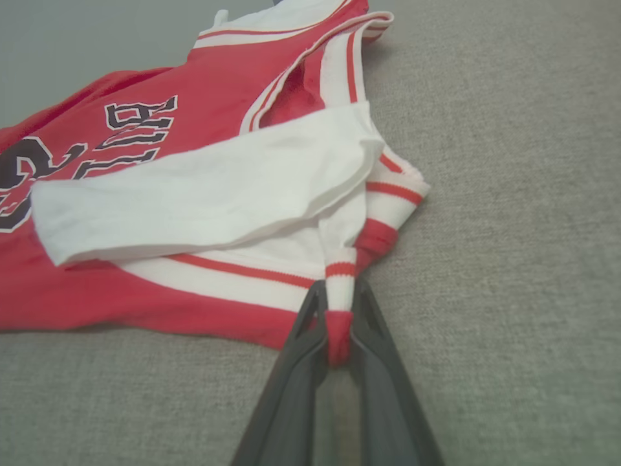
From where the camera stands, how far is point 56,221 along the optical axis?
0.127 meters

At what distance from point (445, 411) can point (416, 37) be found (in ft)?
0.703

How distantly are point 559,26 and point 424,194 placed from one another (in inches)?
5.62

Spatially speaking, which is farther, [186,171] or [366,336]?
[186,171]

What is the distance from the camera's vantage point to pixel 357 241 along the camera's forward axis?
0.329 feet

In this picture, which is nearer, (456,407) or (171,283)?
(456,407)

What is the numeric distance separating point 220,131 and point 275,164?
75 millimetres

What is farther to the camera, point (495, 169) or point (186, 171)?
point (186, 171)

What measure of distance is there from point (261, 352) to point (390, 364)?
0.049 m

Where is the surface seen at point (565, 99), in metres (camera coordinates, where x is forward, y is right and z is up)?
(0.125, 0.104, 0.055)

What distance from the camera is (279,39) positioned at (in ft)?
0.794

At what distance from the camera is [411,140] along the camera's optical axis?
0.137 meters

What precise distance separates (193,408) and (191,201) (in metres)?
0.074

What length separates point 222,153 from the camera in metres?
0.135

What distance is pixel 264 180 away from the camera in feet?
0.403

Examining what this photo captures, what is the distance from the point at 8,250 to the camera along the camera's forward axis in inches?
6.57

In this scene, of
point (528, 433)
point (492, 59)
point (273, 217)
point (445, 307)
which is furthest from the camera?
point (492, 59)

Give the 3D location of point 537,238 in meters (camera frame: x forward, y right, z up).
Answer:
(0.092, 0.069, -0.001)

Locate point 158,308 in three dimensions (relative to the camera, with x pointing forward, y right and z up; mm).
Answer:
(113, -54, -27)

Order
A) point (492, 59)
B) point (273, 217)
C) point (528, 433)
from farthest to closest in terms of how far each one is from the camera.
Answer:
point (492, 59) → point (273, 217) → point (528, 433)

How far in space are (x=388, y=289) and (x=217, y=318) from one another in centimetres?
5.7

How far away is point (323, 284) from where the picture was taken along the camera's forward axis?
9.3 centimetres

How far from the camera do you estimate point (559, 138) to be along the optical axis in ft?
0.371
